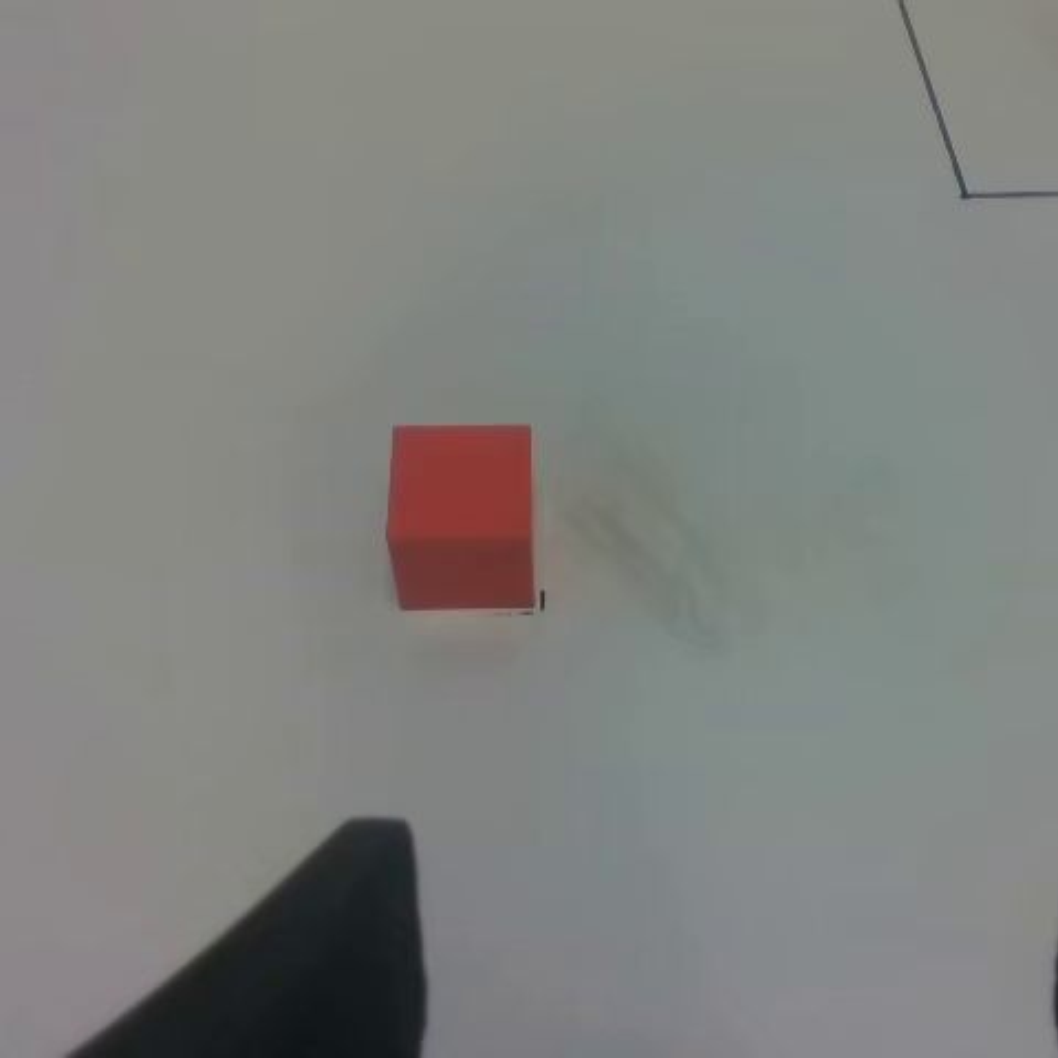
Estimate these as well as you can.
the red block seen at x=463, y=479, width
Report lengths in cm.
4 cm
How far from the camera would you say the red block seen at x=463, y=479 is? Report lengths in cm.
38 cm
